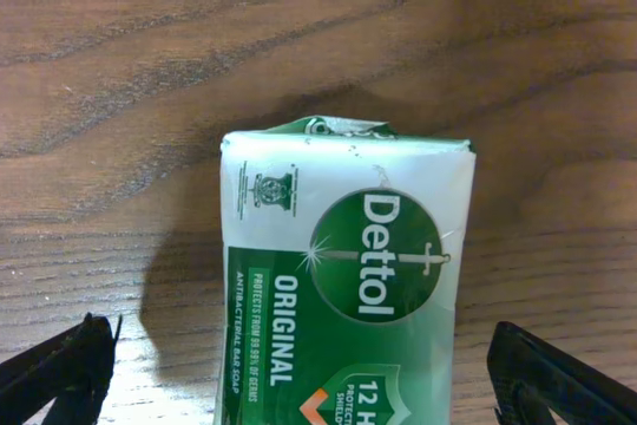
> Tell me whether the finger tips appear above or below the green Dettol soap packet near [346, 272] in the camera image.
below
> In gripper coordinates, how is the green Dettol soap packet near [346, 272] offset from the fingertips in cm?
1.0 centimeters right, then 2.8 centimeters up, then 0.7 centimeters back
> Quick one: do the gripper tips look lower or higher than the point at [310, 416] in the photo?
higher
